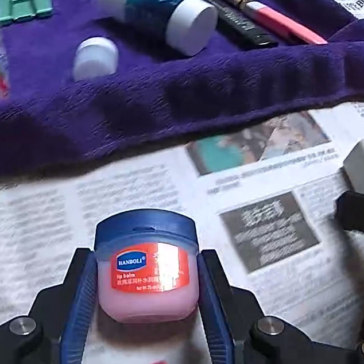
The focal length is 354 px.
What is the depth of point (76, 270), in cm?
10.2
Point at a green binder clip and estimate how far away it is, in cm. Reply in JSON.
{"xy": [22, 1], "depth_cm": 22.7}
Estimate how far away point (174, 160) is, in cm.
16.9
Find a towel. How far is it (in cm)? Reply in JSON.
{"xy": [93, 110], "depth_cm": 14.7}
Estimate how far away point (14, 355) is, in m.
0.065
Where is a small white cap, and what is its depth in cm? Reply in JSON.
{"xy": [96, 57], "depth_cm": 17.6}
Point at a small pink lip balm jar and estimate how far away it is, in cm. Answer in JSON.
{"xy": [148, 273], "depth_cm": 10.6}
